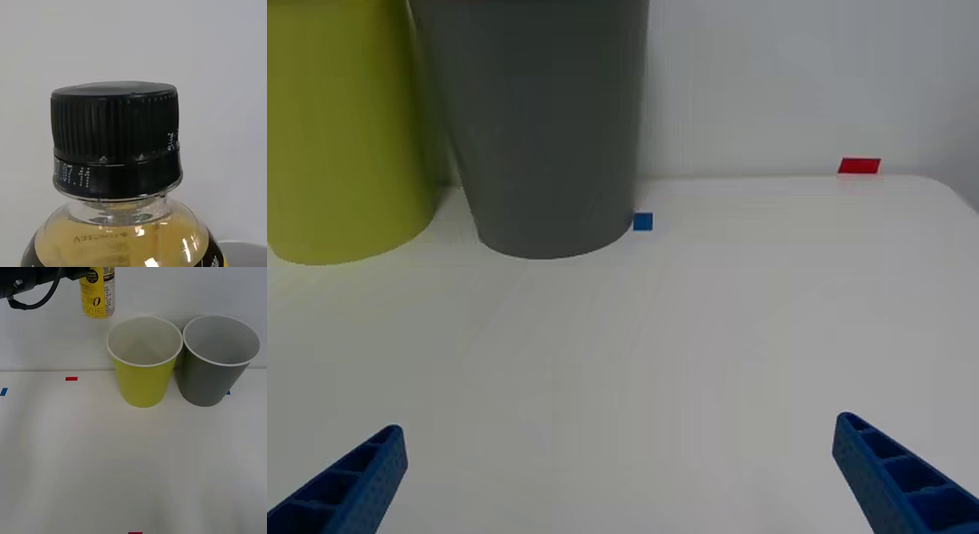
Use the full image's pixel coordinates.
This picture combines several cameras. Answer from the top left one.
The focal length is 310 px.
| point (266,29) depth value | 17.7 in |
| point (212,119) distance from viewpoint | 16.6 in |
| 3D distance between point (235,23) and point (266,29) | 2.8 in |
| point (26,172) or point (235,23) nearer camera | Point (26,172) |
| camera range to point (218,5) | 15.1 in |
